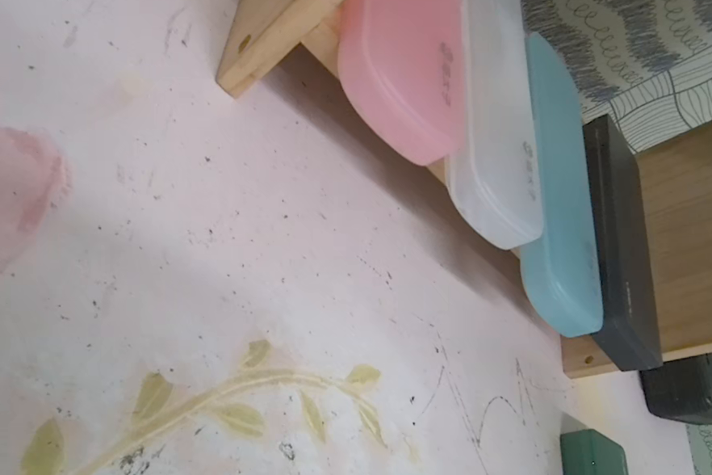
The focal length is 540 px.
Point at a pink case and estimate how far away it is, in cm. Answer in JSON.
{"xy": [398, 45], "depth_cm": 24.6}
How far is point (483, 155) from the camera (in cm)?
28.5
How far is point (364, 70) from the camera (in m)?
0.234
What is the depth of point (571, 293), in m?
0.320
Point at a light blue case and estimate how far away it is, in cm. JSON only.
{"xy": [559, 271], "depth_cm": 31.7}
